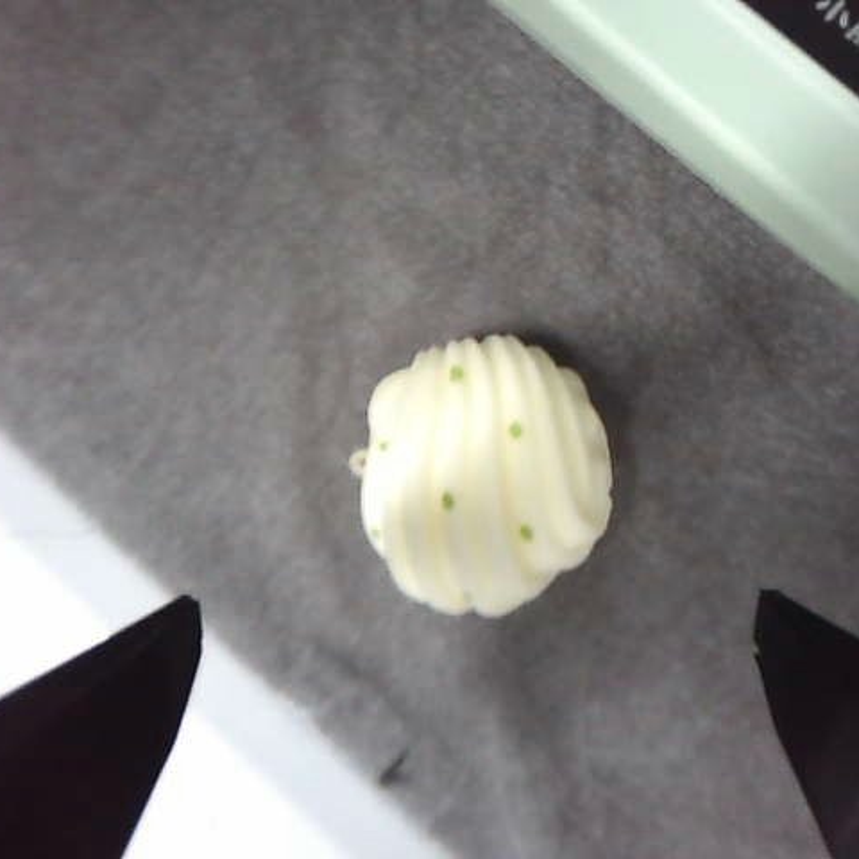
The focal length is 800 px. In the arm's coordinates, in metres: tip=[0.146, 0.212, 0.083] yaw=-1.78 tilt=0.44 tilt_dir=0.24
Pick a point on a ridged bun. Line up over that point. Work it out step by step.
Ridged bun: at (485, 473)
Where the gripper would land: (518, 581)
Error right in the picture ≈ -0.006 m
Error up in the picture ≈ 0.021 m
Picture right, in the arm's axes = (cos(yaw), sin(yaw)) = (cos(-1.78), sin(-1.78)) = (-0.208, -0.978)
Picture up, in the arm's axes = (-sin(yaw), cos(yaw)) = (0.978, -0.208)
Move = error right * picture right + error up * picture up = -0.006 * (-0.208, -0.978) + 0.021 * (0.978, -0.208) = (0.022, 0.001) m
Target = tip + move = (0.146, 0.212) + (0.022, 0.001) = (0.168, 0.213) m
Distance to move = sqrt(0.022^2 + 0.001^2) = 0.022 m
Lined up already (within 0.02 m)? 0.022 >= 0.02, so no
